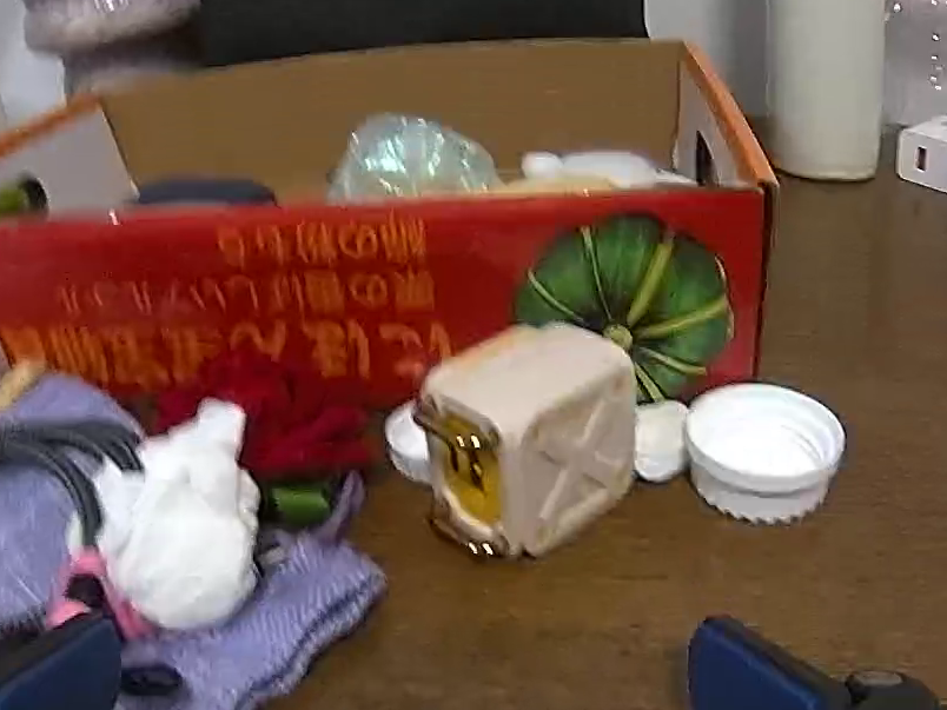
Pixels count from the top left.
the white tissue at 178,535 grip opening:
1.4 inches
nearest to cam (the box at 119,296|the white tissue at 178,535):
the white tissue
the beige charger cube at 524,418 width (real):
1.9 inches
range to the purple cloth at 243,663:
6.7 inches
